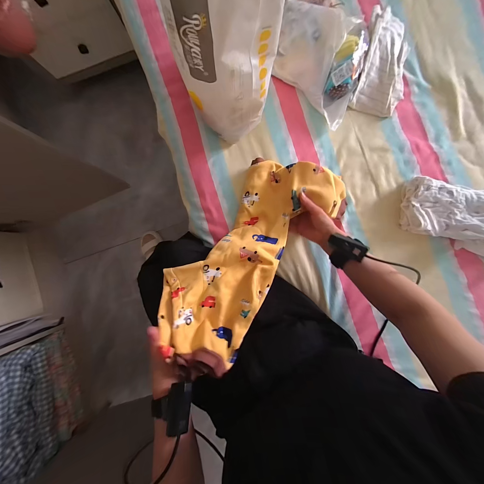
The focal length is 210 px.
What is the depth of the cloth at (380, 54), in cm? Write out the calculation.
Endpoints: (389, 6), (362, 112)
Real size ≈ 27.1 cm
Size in the image = √((389 - 362)² + (112 - 6)²) = 109 px
Depth = focal length × real size / size in the image = 210 × 27.1 / 109 = 52.2 cm
